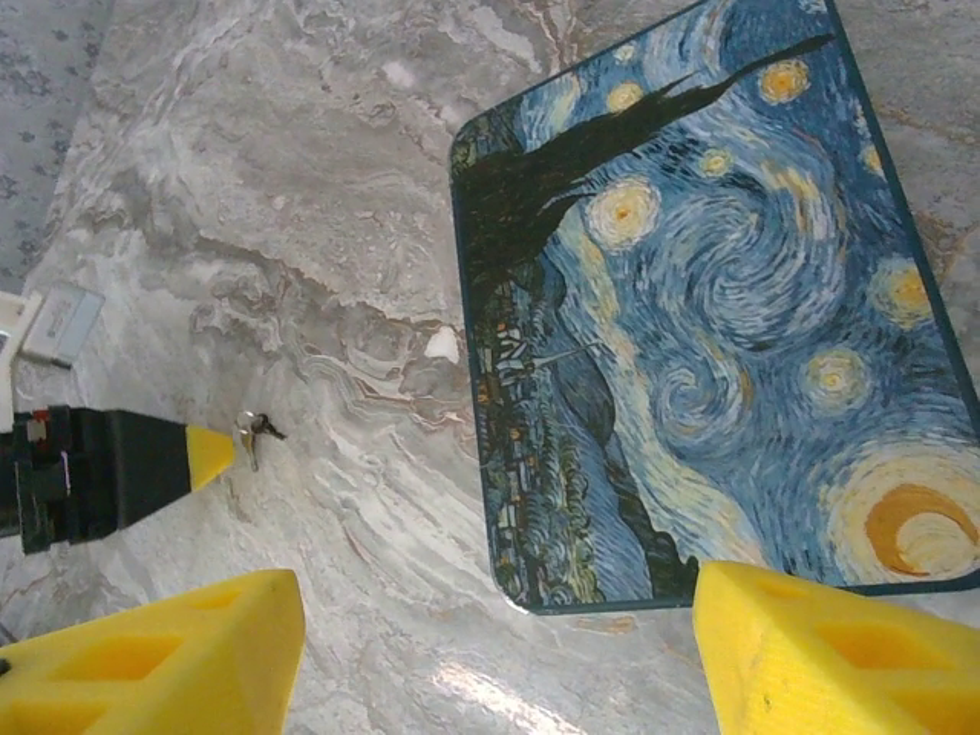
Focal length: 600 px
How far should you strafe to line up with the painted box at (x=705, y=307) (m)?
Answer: right: 0.058 m
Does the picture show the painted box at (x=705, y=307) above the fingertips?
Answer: yes
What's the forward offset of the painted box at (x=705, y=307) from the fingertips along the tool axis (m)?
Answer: around 0.086 m
